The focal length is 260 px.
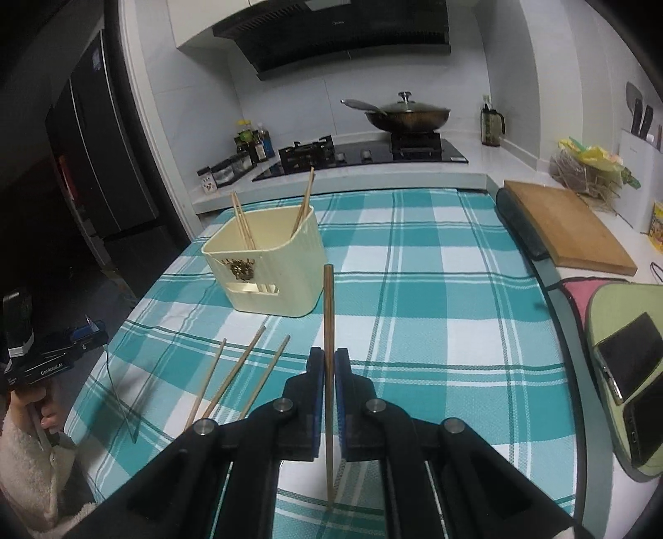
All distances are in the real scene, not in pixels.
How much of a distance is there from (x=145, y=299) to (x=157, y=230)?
572 mm

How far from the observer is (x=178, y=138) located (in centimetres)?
73.6

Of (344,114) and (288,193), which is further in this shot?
(344,114)

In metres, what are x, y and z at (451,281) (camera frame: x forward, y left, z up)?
(0.365, -0.195, 0.008)

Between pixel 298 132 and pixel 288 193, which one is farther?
pixel 298 132

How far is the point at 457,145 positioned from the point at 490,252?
0.699m

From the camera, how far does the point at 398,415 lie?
6.7 cm

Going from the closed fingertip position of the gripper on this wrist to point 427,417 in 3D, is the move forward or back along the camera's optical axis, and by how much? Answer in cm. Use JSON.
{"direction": "forward", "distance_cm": 10.0}

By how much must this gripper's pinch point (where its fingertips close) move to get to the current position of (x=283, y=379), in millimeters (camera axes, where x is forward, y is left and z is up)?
(175, 56, -81)

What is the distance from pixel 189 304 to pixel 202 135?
828 millimetres

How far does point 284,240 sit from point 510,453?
45.0 centimetres

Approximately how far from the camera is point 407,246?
1.505ft

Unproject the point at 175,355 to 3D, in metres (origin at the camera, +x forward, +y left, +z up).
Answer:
(0.369, 0.260, -0.116)

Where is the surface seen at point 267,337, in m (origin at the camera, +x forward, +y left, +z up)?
(0.362, 0.088, -0.074)

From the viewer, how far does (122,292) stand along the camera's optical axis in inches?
63.81

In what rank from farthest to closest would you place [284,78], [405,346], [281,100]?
[281,100], [284,78], [405,346]

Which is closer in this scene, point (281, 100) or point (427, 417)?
point (427, 417)

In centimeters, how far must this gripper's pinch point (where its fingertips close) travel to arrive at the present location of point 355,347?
19.8

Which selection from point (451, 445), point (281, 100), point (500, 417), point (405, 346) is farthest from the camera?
point (281, 100)

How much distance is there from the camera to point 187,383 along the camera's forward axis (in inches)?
12.64

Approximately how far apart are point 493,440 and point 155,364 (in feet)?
1.659

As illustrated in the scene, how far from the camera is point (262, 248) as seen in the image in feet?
1.490

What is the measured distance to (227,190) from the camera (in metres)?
0.858

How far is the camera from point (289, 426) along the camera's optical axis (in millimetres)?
68

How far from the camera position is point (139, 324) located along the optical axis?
17.86 inches

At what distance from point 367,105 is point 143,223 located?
1051 mm

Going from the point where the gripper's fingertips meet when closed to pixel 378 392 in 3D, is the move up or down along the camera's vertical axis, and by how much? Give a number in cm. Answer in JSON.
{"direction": "down", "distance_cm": 8.2}
